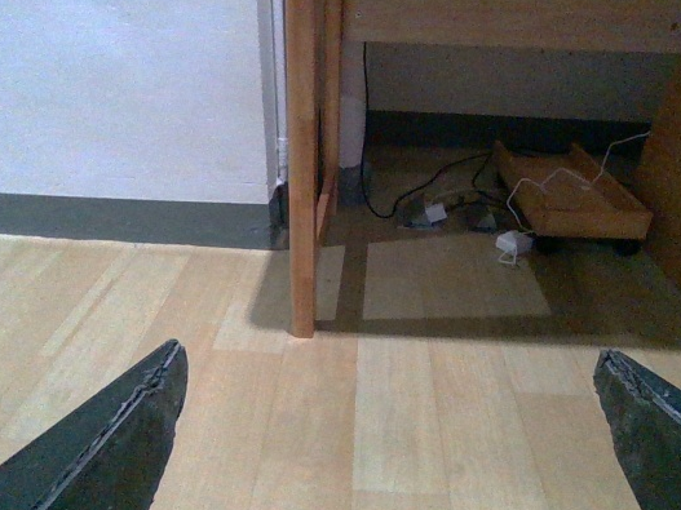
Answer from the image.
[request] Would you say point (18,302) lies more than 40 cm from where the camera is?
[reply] yes
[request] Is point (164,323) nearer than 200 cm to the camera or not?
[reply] yes
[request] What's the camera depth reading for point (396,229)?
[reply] 120.9 cm
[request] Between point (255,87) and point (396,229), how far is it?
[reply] 44.5 cm
